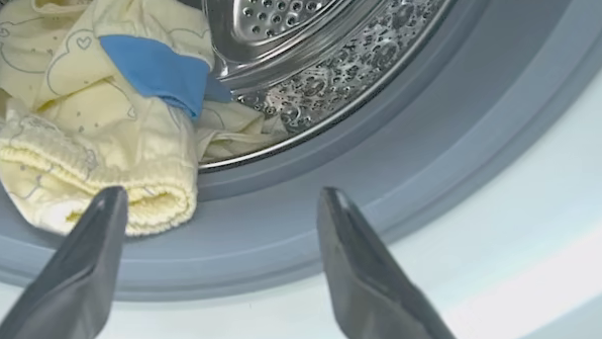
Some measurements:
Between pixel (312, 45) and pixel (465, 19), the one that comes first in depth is pixel (465, 19).
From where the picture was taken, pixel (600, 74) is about nineteen centimetres away.
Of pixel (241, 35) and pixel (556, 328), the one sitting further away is pixel (241, 35).
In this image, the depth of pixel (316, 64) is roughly fifty-one centimetres.
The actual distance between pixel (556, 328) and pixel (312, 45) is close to thirty-five centimetres.
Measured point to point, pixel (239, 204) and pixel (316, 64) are thirty centimetres apart.
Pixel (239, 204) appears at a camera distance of twenty-four centimetres.
